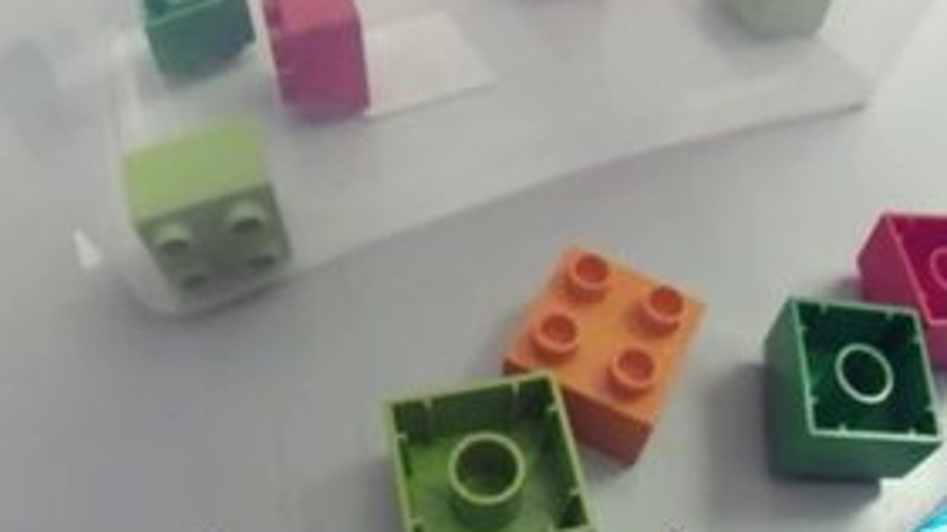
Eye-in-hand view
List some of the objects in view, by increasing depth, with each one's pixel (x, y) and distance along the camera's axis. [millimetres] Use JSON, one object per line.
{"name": "lime green toy block", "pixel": [847, 385], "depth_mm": 144}
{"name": "orange toy block", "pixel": [615, 338], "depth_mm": 145}
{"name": "lime green toy block", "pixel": [203, 207], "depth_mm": 145}

